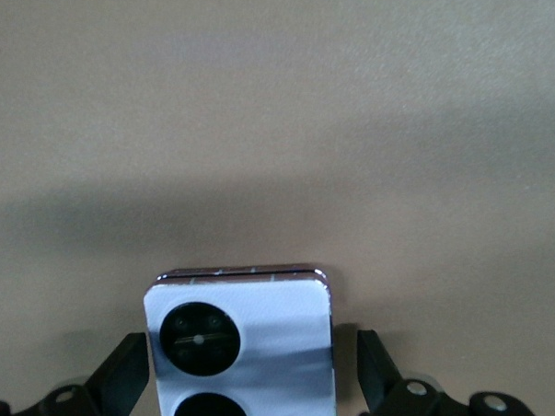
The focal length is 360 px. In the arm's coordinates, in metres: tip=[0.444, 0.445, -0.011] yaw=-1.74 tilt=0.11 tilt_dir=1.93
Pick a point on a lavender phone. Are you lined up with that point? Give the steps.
Lavender phone: at (242, 354)
Where the gripper would land: (253, 338)
Gap right in the picture ≈ 0.000 m
Gap up in the picture ≈ 0.009 m, after correcting for the viewing angle (in raw pixels, the point is below the landing spot)
Picture right, in the arm's axes = (cos(yaw), sin(yaw)) = (cos(-1.74), sin(-1.74)) = (-0.168, -0.986)
Picture up, in the arm's axes = (-sin(yaw), cos(yaw)) = (0.986, -0.168)
Move = gap right × picture right + gap up × picture up = 0.000 × (-0.168, -0.986) + 0.009 × (0.986, -0.168) = (0.009, -0.002) m
New position = tip + move = (0.444, 0.445) + (0.009, -0.002) = (0.453, 0.443) m
Distance to move = √(0.009² + (-0.002)²) = 0.009 m
Lined up (within 0.02 m)? 0.009 < 0.02, so yes
